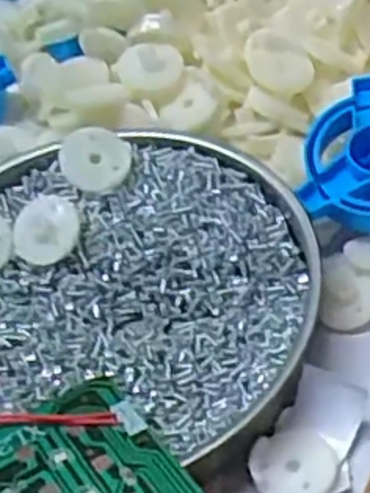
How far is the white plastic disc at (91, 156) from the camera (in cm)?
30.2
